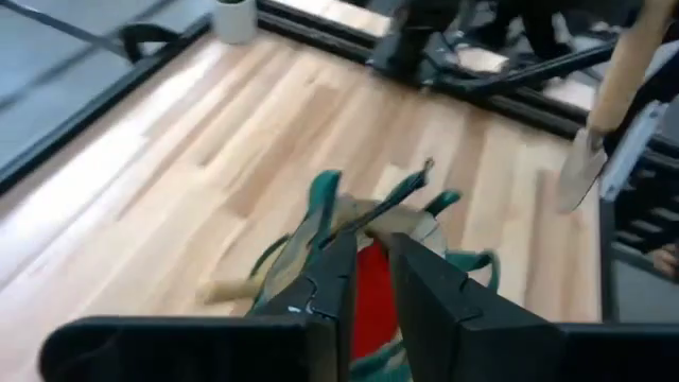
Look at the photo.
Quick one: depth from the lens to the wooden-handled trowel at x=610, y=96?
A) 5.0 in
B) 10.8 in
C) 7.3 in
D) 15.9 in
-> C
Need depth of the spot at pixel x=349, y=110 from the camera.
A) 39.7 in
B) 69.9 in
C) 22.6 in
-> C
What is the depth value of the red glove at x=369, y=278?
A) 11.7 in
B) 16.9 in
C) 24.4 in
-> A
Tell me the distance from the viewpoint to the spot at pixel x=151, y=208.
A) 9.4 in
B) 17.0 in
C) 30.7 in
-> B
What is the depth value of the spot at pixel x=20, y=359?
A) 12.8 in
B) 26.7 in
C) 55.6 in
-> A
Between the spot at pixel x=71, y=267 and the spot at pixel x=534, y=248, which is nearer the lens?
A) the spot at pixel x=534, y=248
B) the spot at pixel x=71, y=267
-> B
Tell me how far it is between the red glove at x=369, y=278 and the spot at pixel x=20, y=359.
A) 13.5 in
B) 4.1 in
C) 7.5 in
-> A
